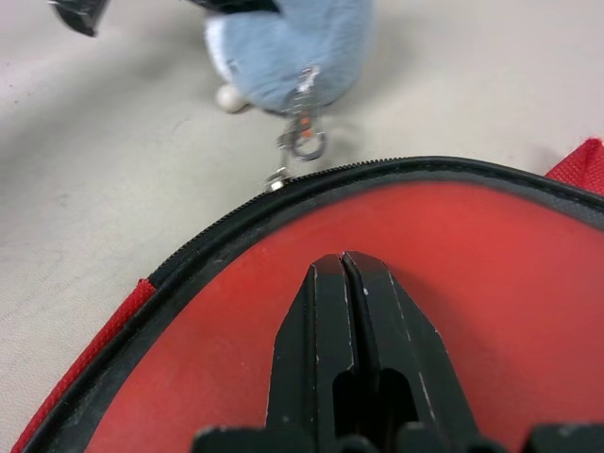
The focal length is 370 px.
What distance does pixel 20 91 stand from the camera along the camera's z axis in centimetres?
22.4

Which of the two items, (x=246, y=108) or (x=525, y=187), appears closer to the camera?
(x=525, y=187)

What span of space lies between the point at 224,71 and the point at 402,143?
8.5 centimetres

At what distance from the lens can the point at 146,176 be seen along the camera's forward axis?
168 mm

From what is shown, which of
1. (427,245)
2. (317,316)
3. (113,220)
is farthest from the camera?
(113,220)

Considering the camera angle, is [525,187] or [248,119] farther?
[248,119]

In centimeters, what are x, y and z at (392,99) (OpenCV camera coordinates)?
(4.4, -5.9, 17.1)

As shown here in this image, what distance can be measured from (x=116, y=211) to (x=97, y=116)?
0.238 feet

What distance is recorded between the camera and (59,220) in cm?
16.0

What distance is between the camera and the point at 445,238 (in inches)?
4.39

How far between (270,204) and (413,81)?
0.352ft

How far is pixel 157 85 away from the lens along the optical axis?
0.680 ft

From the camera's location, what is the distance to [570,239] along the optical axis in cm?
10.9

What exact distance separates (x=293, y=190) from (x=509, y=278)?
0.225 feet

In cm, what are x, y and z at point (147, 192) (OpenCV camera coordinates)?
(-6.6, -1.5, 16.3)

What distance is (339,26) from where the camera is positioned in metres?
0.148

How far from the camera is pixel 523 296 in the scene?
0.099m

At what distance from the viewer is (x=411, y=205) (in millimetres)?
119

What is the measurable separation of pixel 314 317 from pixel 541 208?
3.58 inches

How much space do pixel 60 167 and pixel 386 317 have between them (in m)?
0.177

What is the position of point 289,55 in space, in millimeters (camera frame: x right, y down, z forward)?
(-3, -71, 151)

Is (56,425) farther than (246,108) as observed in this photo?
No

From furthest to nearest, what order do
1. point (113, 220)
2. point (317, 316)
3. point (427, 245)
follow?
point (113, 220) > point (427, 245) > point (317, 316)
